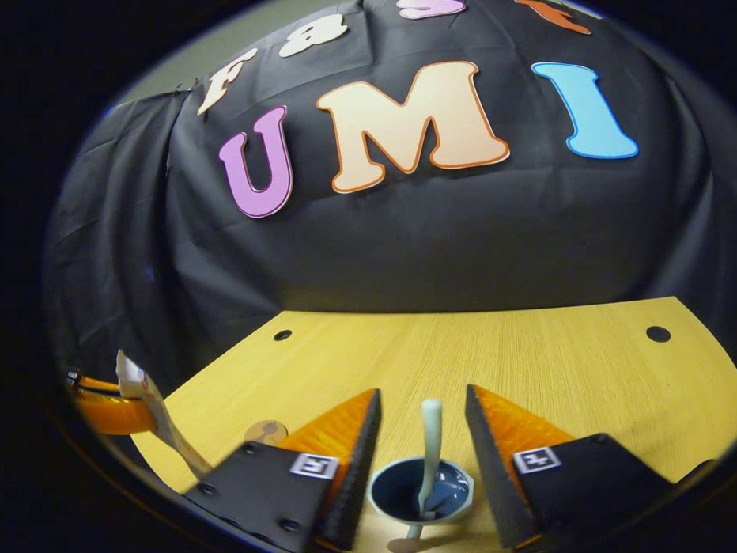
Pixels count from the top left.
Say whether the surface at (356, 338) is located less than 10 inches from the camera that shot this. -> no
Tell me the distance between the camera and the surface at (419, 426). I need it in inches. No need to be exact. Use a full sentence. -> From where the picture was taken, the surface at (419, 426) is about 11 inches away.
Looking at this photo, what's the depth of the surface at (544, 417) (inches)? No need to be exact. Use a full sentence. -> In this image, the depth of the surface at (544, 417) is roughly 8 inches.
In terms of distance from the camera, by what margin does the surface at (276, 242) exceed the surface at (493, 389) (inches)? No need to be exact. Use a full sentence. -> The extra depth of the surface at (276, 242) over the surface at (493, 389) is 14 inches.
